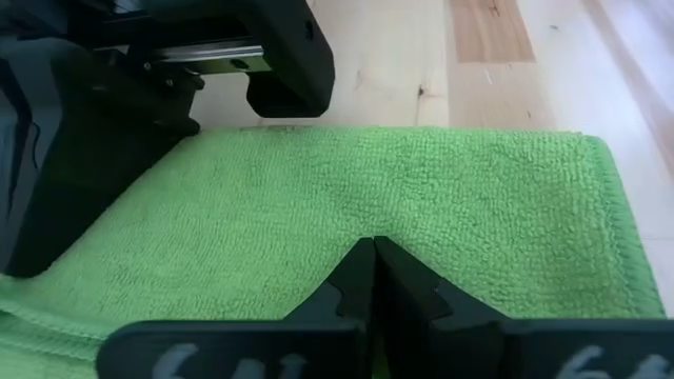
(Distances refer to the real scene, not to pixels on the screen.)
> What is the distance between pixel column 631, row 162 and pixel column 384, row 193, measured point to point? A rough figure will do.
~9 cm
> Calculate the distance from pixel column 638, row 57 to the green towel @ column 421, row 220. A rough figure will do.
That's roughly 13 cm.
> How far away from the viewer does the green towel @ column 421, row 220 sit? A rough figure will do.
Approximately 11 cm.
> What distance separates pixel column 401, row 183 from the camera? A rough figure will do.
12 cm, roughly.
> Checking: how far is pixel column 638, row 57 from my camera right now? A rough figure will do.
It's roughly 15 cm from the lens.
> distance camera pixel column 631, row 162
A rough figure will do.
Roughly 12 cm from the viewpoint.
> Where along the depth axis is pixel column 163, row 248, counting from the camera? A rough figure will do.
It's 12 cm away.
